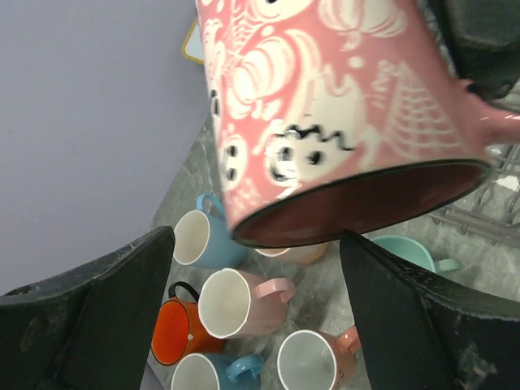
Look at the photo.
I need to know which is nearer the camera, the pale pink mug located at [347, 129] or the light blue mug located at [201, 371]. pale pink mug
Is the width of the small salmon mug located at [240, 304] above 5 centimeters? Yep
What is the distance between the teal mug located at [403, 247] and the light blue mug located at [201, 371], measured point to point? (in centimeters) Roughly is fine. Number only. 31
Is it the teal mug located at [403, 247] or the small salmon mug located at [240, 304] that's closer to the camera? teal mug
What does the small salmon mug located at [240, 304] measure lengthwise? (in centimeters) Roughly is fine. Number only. 12
